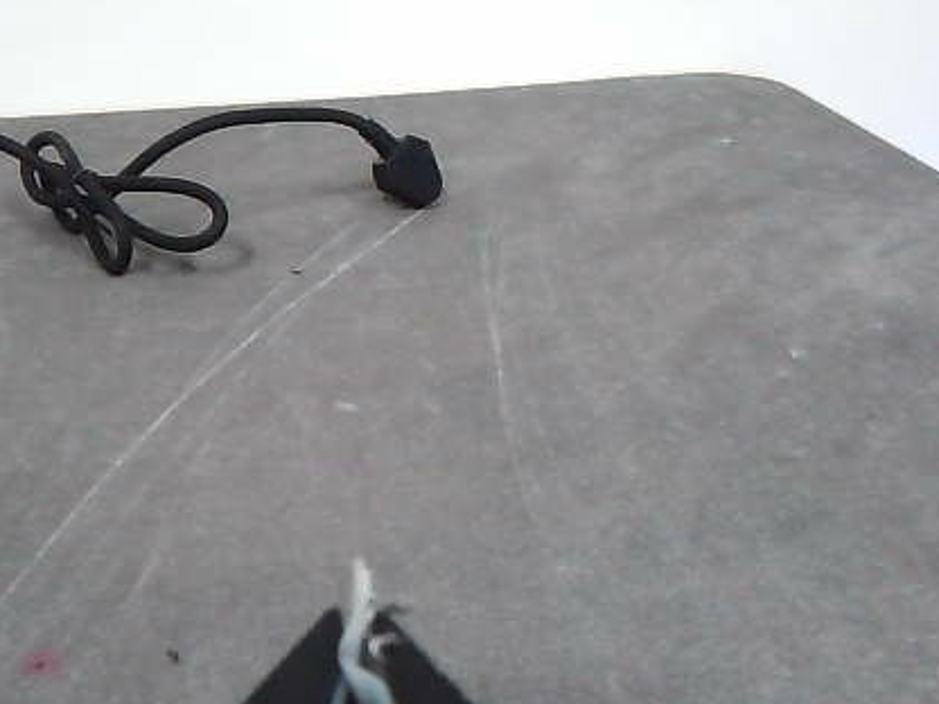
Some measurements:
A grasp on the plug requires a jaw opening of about 1.4 inches.
